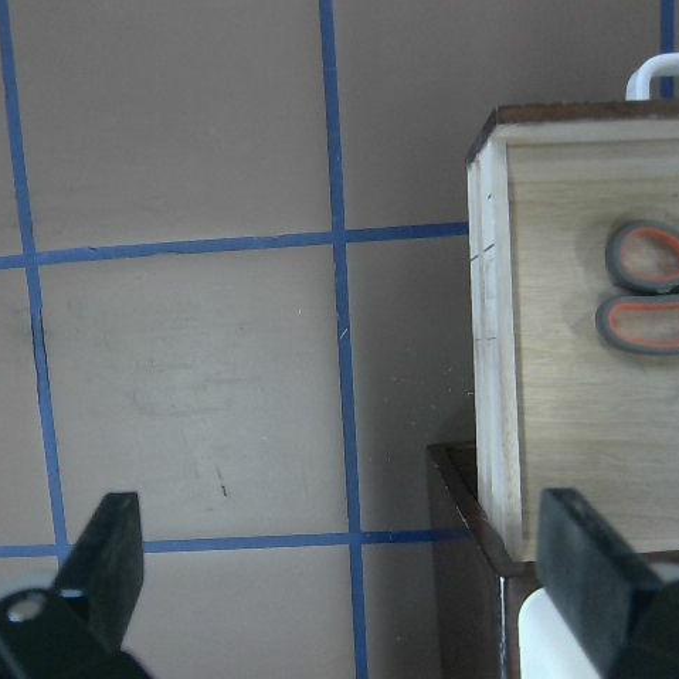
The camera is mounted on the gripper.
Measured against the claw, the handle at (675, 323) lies right.
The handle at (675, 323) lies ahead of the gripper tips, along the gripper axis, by 23.1 centimeters.
